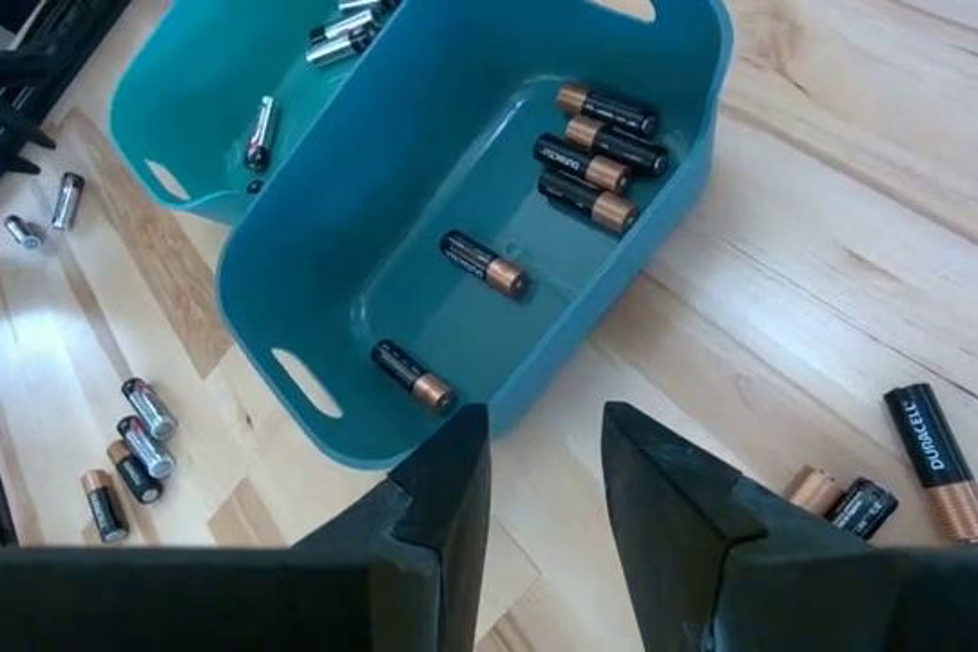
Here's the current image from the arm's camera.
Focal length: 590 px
The gripper backs away from the dark Duracell battery @ x=915, y=408 by moving to the left.
Horizontal move in the image needed to bring the silver battery @ x=149, y=451 to the dark Duracell battery @ x=915, y=408: right.
the depth move for the silver battery @ x=149, y=451 to reach the dark Duracell battery @ x=915, y=408, relative to the camera, is closer
